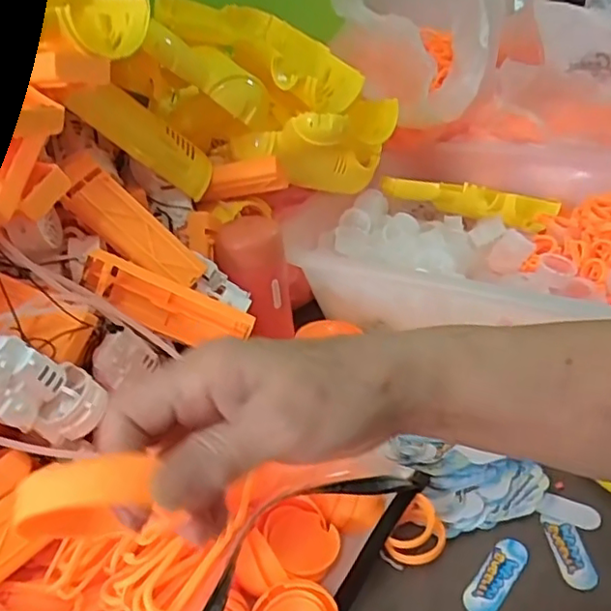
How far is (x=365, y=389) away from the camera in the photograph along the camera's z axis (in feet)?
0.734

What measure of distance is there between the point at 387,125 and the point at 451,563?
338 mm

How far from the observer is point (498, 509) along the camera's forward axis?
36.3 cm

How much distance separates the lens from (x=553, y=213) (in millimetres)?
557

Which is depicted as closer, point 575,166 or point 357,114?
point 357,114

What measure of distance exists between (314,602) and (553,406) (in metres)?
0.152

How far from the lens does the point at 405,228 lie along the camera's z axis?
0.528 meters

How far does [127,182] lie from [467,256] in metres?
0.275

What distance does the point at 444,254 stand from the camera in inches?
19.24

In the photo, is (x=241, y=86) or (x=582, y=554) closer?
(x=582, y=554)

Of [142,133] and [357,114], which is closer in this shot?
[142,133]

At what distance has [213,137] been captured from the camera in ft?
1.754

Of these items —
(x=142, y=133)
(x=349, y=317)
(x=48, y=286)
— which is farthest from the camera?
(x=349, y=317)

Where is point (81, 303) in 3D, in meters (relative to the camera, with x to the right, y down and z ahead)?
(-0.135, -0.001, 0.371)

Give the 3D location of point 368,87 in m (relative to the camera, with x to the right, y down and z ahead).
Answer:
(0.067, -0.232, 0.655)

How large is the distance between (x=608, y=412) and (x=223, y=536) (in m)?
0.184

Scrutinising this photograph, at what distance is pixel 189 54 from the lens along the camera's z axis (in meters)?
0.425

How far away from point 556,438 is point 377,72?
48.1cm

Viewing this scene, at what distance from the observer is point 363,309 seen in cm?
49.6

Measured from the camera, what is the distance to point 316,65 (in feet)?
1.656

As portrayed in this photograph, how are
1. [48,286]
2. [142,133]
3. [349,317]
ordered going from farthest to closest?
[349,317] → [142,133] → [48,286]

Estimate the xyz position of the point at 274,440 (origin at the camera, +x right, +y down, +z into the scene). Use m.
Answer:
(-0.011, 0.046, 0.211)

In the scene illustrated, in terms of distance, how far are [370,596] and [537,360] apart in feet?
0.539
